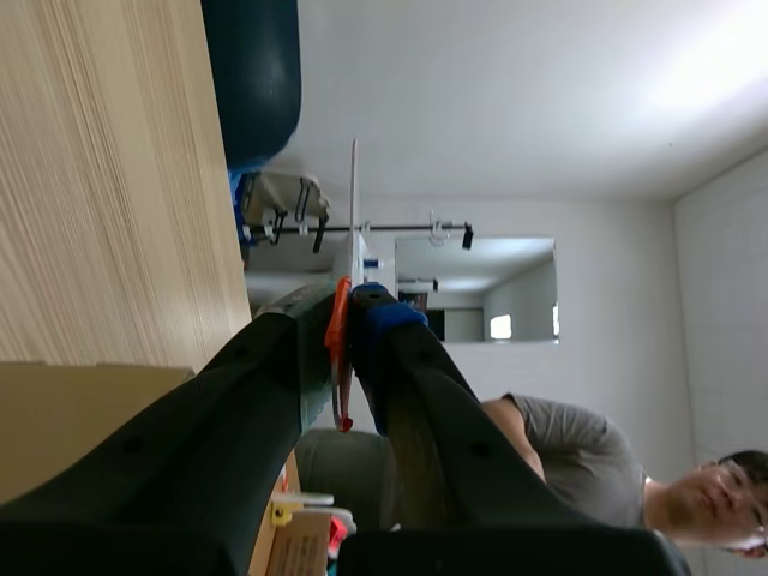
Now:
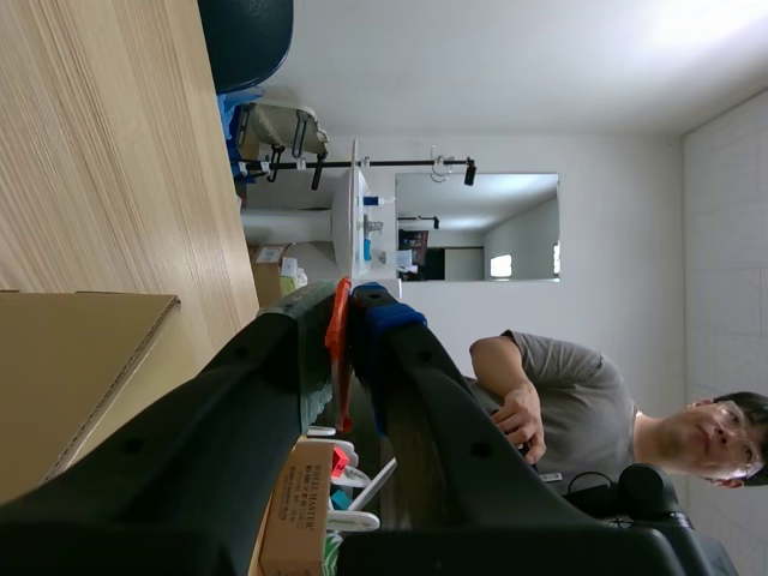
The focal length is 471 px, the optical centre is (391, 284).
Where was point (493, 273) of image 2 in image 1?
[493, 334]
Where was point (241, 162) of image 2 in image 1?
[245, 226]
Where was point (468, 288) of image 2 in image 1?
[468, 349]
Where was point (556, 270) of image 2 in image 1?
[555, 332]
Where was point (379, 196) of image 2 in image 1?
[379, 259]
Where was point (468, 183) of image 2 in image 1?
[466, 246]
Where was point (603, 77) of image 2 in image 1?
[592, 147]
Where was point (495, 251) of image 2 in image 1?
[494, 312]
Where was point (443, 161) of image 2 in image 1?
[441, 226]
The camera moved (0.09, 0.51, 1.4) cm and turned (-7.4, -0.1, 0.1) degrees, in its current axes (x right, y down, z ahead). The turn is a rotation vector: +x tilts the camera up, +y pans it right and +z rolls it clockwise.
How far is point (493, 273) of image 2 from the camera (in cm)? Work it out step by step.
Same point in image 1: (493, 334)
Lens distortion: small
Corrected for the turn = (493, 334) rotated by (7.4, 0.1, -0.1) degrees = (493, 273)
Disparity in x = 493 − 493 = 0 px, too small to triangulate
Depth ≈ 270.1 cm
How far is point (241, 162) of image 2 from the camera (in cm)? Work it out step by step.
Same point in image 1: (245, 226)
Lens distortion: small
Corrected for the turn = (245, 226) rotated by (7.4, 0.1, -0.1) degrees = (242, 163)
Disparity in x = 242 − 241 = 1 px, too small to triangulate
Depth ≈ 177.8 cm
